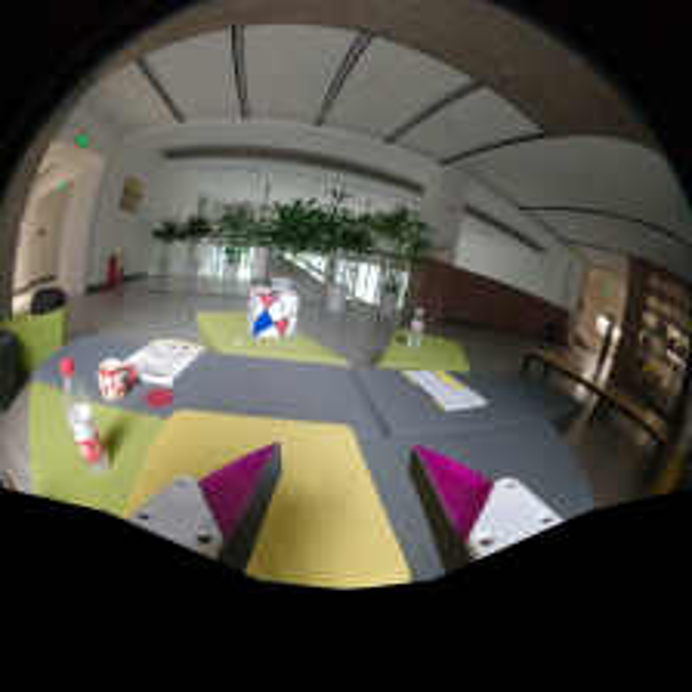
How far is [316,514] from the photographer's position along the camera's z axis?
0.37m

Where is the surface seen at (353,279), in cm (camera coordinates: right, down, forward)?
(17.2, -156.8, 634.3)

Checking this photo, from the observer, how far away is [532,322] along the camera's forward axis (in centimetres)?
613.0

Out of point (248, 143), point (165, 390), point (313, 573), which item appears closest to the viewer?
point (313, 573)

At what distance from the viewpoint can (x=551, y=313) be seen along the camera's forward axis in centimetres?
631.5

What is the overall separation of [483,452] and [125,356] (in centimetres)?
124.8

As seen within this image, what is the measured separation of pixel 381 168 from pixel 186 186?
543.8 centimetres

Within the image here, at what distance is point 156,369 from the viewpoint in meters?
0.72

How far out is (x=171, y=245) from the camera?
18.059 ft

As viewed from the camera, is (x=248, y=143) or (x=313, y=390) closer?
(x=313, y=390)

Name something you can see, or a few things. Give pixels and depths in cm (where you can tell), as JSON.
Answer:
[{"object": "yellow mat", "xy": [233, 335], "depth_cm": 120.5}, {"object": "counter", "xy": [464, 434], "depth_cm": 73.9}, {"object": "small bottle", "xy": [418, 325], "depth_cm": 151.6}, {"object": "red-and-white cup", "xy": [115, 381]}]

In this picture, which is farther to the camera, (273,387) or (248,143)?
(248,143)

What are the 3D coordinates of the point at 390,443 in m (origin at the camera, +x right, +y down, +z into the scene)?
(0.112, 0.249, 0.650)

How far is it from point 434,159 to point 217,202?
247.12 inches

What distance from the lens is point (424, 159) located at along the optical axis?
3912 millimetres

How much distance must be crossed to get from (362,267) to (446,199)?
266.0cm

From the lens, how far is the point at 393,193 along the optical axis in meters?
5.99

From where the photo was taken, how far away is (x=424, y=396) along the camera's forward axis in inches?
37.55
